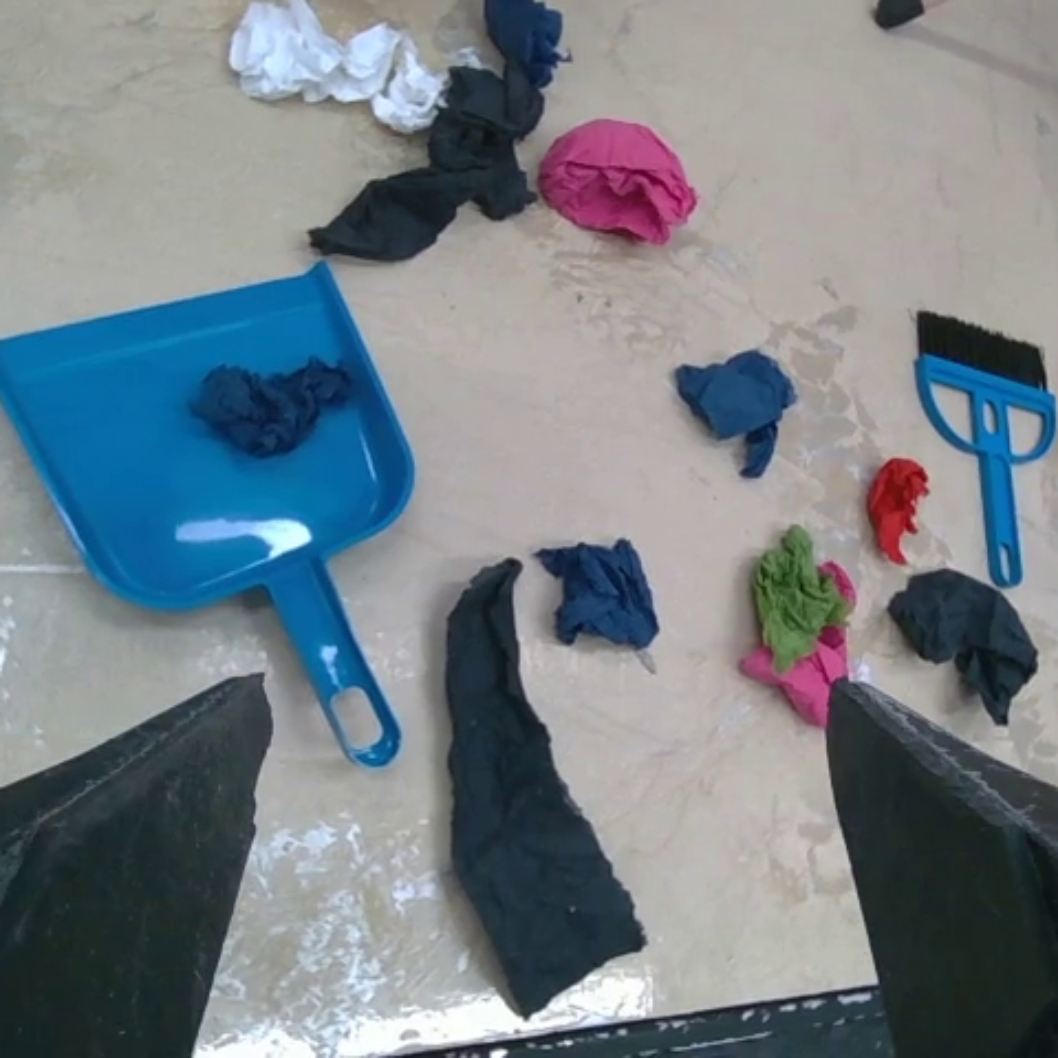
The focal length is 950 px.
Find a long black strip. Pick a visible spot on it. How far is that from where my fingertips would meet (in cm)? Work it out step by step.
Where the fingertips would meet: at (547, 693), depth ≈ 14.8 cm
Long black strip: at (521, 805), depth ≈ 34.8 cm
Ahead = object depth - fingertip depth = 34.8 - 14.8 = 20.0 cm
Right of the fingertips ≈ -2.1 cm
Down from the fingertips ≈ 7.4 cm
Distance = √(ahead² + right² + down²) = √(20.0² + (-2.1)² + 7.4²) = 21.4 cm
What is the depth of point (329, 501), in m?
0.354
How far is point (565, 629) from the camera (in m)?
0.374
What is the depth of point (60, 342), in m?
0.323
